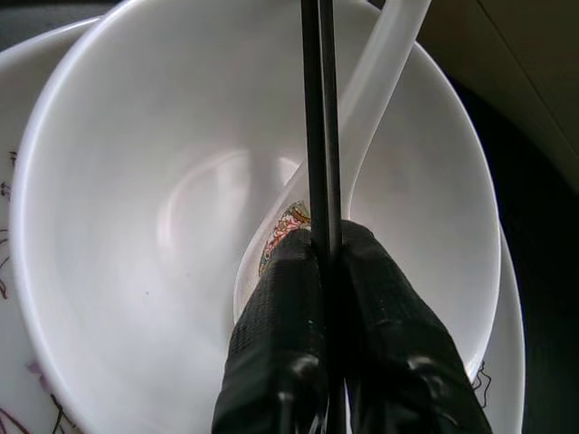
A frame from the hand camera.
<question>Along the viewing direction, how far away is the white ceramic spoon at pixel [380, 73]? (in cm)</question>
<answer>About 10.6cm from the camera.</answer>
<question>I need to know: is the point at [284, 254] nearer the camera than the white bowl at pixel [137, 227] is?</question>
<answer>yes</answer>
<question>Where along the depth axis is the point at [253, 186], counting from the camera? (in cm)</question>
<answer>The depth is 13.8cm.</answer>
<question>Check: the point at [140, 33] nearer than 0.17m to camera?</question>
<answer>yes</answer>
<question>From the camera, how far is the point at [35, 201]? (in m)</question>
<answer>0.078m or so.</answer>
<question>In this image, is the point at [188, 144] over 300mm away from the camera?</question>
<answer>no</answer>
